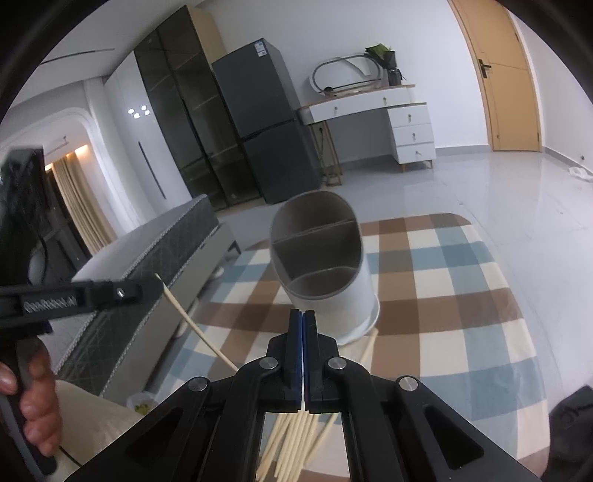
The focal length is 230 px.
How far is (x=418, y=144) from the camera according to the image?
146.4cm

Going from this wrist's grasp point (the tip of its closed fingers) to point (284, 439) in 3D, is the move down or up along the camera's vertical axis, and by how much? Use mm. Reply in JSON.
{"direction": "down", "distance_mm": 174}

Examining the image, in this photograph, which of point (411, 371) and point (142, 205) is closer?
point (411, 371)

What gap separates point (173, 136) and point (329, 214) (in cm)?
226.9

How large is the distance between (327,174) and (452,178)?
115.4cm

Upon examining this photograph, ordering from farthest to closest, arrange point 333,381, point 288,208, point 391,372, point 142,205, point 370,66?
point 142,205 → point 370,66 → point 288,208 → point 391,372 → point 333,381

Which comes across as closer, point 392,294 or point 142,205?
point 392,294

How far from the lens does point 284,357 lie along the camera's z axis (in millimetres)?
84

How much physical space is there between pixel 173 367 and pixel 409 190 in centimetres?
157.3

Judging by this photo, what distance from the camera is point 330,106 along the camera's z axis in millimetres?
1408

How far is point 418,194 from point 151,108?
2562mm

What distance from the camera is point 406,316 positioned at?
29.4 centimetres

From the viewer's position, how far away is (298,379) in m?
0.07

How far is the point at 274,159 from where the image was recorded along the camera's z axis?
66.87 inches

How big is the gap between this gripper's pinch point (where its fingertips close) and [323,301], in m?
0.11

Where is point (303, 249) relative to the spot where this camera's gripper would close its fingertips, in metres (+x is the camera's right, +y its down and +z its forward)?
(0.000, -0.046, 0.152)

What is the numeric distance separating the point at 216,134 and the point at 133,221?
1.52 meters

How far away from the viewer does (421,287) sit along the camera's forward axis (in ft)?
1.06

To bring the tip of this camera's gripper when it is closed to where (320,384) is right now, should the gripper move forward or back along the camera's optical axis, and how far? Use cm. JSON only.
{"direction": "back", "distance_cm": 5.8}

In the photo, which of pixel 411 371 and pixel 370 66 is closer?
pixel 411 371

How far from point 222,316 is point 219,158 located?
185.8 cm

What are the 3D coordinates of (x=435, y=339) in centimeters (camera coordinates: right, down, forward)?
(17.3, 10.6, 24.6)

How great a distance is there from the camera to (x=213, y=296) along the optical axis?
491 millimetres

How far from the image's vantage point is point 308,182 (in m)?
1.80

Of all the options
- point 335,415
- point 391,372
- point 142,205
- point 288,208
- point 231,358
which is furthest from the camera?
point 142,205

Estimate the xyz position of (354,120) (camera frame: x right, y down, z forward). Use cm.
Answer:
(49.3, -129.8, 184.6)

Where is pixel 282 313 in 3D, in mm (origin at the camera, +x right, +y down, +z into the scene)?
(-35, 96, 382)
